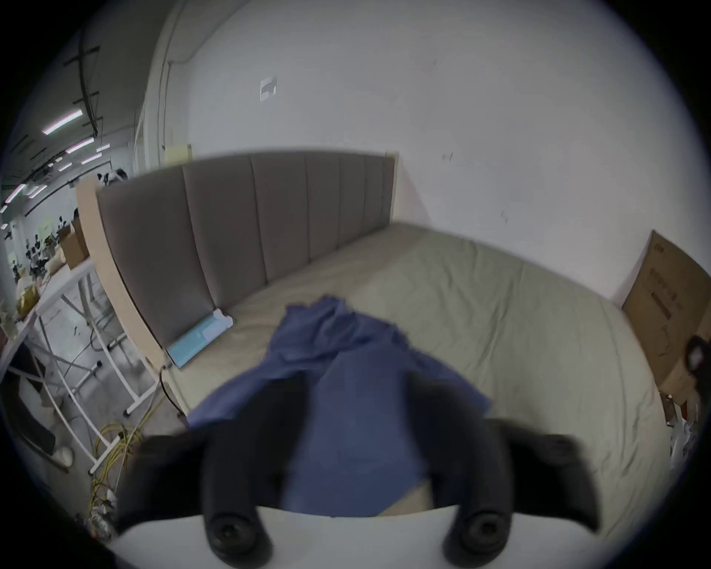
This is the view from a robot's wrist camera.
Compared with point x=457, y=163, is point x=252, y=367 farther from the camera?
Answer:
no
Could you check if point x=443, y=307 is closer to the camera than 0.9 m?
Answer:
yes
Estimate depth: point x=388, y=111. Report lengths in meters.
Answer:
0.844 m
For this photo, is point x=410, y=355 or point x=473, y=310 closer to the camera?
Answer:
point x=410, y=355
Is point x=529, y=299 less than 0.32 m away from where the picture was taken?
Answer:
no
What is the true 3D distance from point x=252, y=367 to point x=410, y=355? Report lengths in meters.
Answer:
0.280 m
